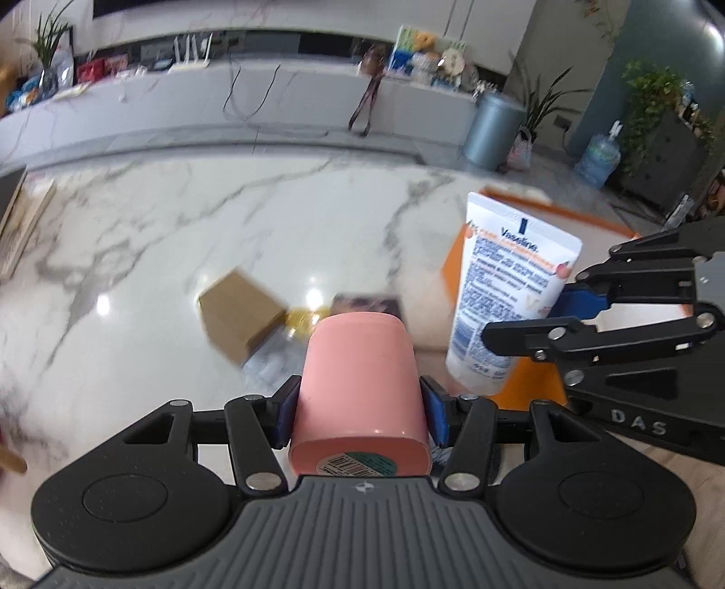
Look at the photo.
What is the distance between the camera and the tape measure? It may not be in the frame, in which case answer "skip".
skip
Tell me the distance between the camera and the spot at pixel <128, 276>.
29.2 cm.
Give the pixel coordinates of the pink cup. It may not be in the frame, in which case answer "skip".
<360, 385>
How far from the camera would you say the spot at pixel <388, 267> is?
37.1 cm.
